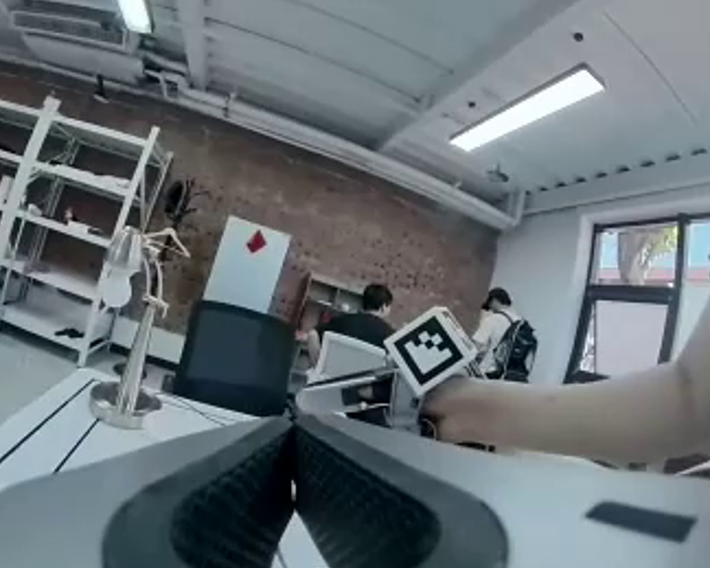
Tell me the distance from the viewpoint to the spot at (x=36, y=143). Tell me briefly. Roughly 1.69m.
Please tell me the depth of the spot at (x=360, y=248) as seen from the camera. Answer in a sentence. It's about 3.42m away.
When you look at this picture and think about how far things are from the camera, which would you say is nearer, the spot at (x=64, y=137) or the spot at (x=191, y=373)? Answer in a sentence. The spot at (x=191, y=373) is closer.
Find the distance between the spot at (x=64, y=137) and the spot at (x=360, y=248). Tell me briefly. Roughly 3.20m in a straight line.
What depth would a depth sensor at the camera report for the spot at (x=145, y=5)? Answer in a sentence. It's about 1.32m away.
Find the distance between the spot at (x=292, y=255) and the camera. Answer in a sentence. I'd say 3.17m.
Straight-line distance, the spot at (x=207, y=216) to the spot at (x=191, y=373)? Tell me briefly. Just about 2.08m.
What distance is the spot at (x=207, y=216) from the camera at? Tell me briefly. Looks like 2.84m.
